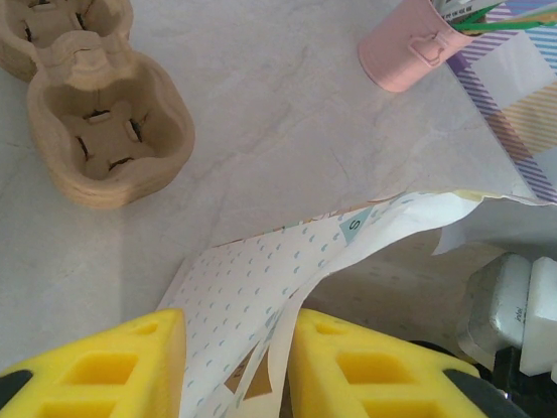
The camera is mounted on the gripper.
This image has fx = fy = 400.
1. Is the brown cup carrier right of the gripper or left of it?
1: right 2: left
2
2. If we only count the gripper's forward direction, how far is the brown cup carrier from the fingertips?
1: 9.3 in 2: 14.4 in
1
